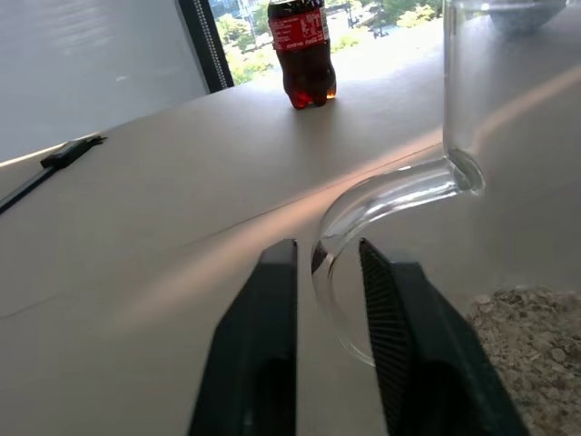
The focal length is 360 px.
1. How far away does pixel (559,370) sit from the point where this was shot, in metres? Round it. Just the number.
0.11
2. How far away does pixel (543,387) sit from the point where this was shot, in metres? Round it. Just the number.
0.11
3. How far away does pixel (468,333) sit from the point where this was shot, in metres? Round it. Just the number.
0.07
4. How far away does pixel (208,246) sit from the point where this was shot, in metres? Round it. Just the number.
0.21
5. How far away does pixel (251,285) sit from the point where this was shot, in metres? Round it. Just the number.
0.08
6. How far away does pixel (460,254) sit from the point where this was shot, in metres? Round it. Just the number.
0.16
